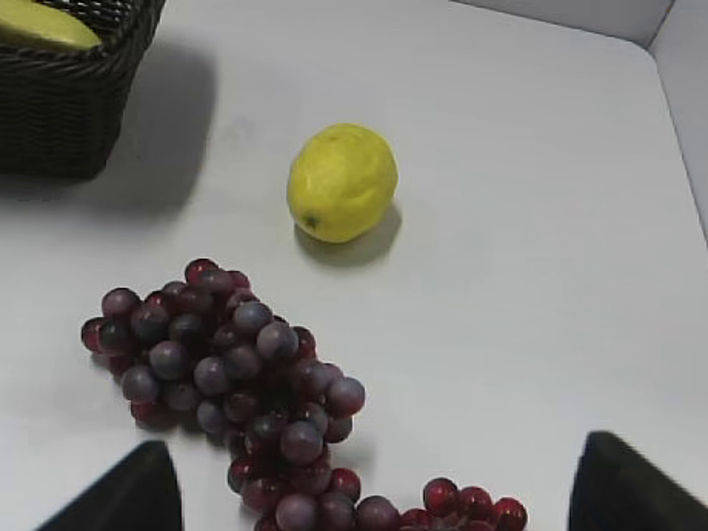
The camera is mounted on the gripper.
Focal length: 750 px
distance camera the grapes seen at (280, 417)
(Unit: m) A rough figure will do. 0.32 m
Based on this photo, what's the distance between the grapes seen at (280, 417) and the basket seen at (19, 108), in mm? 213 mm
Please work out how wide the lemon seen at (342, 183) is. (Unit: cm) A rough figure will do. 6 cm
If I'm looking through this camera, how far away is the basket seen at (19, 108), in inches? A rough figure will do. 15 in
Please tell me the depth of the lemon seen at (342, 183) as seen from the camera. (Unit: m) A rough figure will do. 0.40 m
